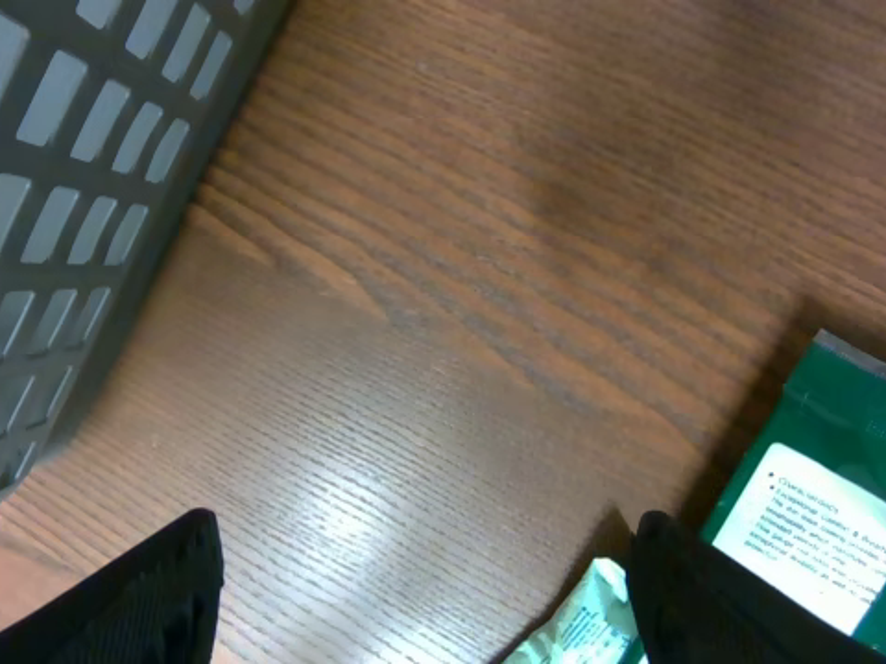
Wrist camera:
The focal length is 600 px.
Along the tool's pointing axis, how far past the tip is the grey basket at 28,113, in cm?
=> About 9.4 cm, forward only.
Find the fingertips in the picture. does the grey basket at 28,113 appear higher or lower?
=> In the picture, the grey basket at 28,113 appears higher than the fingertips.
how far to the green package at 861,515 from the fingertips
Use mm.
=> That's about 194 mm.
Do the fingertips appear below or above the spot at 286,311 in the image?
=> In the image, the fingertips are below the spot at 286,311.
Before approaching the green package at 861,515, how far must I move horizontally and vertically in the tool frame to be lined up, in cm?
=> In gripper coordinates, pointing the fingers straight at the green package at 861,515 calls for a shift of 15.5 cm to the right and 7.6 cm down.
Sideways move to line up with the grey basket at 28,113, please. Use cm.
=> 10.2 cm to the left to line up with the grey basket at 28,113.
